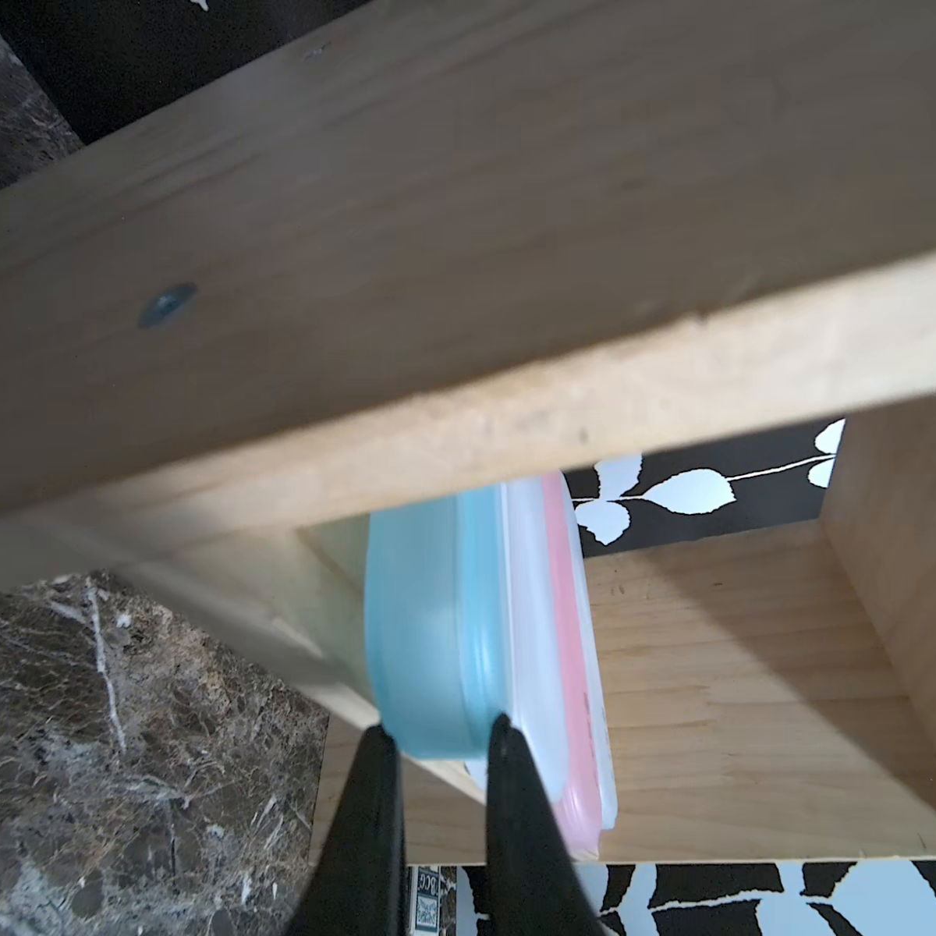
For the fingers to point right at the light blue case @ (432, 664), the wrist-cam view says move up.
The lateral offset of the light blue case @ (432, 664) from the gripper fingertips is 0.2 inches to the left.
